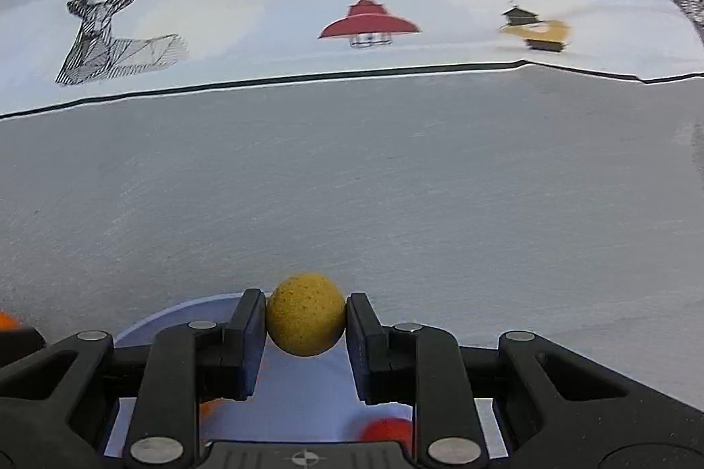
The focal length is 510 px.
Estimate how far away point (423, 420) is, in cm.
6.5
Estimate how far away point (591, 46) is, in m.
0.36
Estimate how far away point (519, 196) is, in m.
0.29
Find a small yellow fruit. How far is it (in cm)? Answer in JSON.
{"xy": [305, 315], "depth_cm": 13.3}
